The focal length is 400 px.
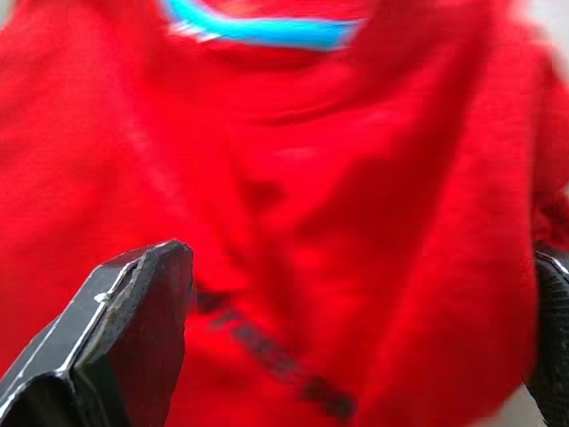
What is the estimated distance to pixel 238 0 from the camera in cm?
15.0

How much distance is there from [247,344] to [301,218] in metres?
0.041

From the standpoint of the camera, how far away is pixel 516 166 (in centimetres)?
7.6

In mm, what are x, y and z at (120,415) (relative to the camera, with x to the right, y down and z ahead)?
(-26, 32, 63)

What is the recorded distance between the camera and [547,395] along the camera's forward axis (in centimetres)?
7.3

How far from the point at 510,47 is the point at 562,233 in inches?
1.81

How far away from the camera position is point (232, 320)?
0.123m

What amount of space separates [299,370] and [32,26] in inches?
7.52

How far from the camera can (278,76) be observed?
0.466 ft

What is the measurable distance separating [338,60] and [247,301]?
83mm

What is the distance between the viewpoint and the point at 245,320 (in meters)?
0.123

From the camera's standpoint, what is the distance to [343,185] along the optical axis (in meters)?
0.114

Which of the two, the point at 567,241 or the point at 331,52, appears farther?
the point at 331,52

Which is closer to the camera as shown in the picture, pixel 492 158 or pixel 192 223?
pixel 492 158

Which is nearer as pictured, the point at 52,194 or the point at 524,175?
the point at 524,175

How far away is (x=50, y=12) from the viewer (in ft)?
0.591

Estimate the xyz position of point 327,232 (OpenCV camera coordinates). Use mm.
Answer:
(13, 6, 117)

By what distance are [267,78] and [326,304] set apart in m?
0.084

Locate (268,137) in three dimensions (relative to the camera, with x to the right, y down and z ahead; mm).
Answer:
(-6, -27, 138)

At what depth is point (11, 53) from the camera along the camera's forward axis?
17.9 centimetres

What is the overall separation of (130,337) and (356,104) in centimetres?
9.3
